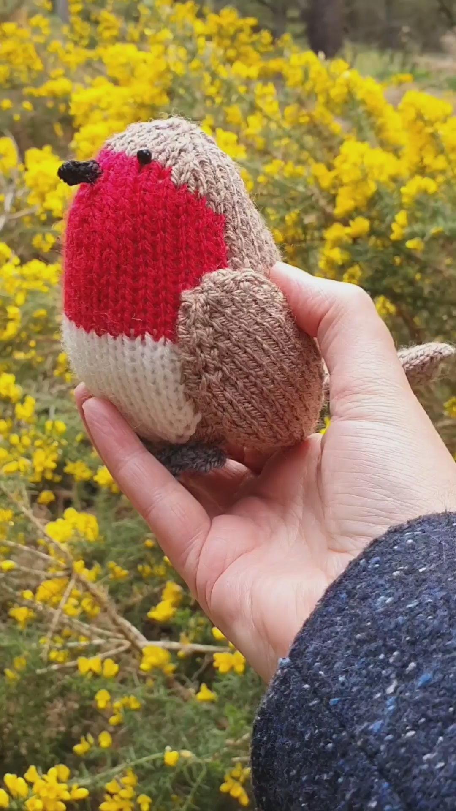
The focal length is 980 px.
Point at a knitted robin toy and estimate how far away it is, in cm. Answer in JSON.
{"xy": [185, 303], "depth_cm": 33.3}
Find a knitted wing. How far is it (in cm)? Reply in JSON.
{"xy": [248, 362], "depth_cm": 33.8}
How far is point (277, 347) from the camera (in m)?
0.34
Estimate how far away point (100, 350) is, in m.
0.34
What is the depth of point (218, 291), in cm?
33.1
